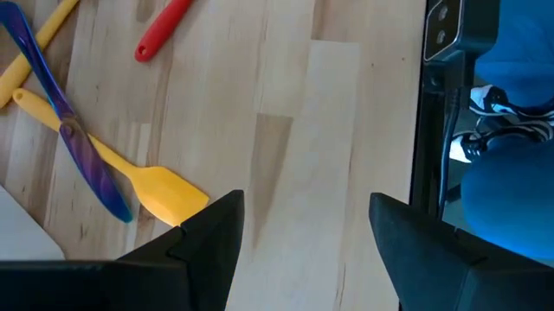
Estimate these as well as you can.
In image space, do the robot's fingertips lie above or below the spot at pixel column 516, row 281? above
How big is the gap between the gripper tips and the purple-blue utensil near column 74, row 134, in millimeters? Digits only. 234
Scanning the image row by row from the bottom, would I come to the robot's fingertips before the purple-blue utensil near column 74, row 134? yes
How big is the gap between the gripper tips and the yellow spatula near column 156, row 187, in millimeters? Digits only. 171
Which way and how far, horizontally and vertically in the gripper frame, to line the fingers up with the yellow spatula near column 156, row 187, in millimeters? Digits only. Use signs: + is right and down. (-115, 49)
